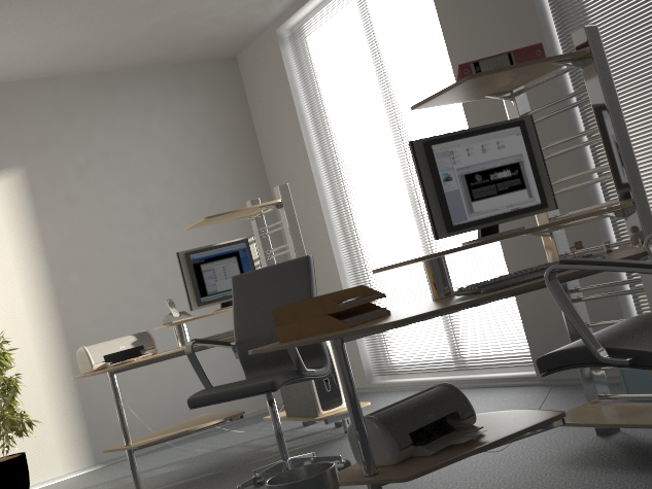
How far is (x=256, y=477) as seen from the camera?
433 cm

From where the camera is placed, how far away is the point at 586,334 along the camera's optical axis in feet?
7.75

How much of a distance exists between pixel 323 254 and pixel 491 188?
3.96 meters

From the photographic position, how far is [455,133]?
3.37m

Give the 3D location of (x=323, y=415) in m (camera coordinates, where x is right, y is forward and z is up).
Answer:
(-0.01, 5.43, -1.01)

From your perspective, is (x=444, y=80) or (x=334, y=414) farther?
(x=444, y=80)

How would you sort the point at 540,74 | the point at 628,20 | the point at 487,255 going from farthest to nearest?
the point at 487,255 > the point at 628,20 > the point at 540,74

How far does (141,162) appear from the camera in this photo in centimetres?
738

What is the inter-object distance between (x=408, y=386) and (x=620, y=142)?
355 cm

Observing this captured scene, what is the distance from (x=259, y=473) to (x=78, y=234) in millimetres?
3186

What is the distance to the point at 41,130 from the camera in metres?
7.06

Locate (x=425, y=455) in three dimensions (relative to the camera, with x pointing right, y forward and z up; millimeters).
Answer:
(313, 2876, -659)

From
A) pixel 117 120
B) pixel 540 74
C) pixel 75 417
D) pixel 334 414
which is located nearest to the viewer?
pixel 540 74

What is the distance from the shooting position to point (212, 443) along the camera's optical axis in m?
6.55

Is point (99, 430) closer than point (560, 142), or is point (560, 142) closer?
point (560, 142)

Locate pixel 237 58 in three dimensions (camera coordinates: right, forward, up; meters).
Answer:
(-0.77, 7.90, 1.62)

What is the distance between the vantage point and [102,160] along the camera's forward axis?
7236 mm

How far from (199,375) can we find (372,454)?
178 cm

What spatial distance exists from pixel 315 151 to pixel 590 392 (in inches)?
153

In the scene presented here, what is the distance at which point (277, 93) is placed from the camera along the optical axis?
739 cm

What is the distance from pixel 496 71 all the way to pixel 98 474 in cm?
455

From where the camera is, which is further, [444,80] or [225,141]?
[225,141]

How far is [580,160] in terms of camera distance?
468cm
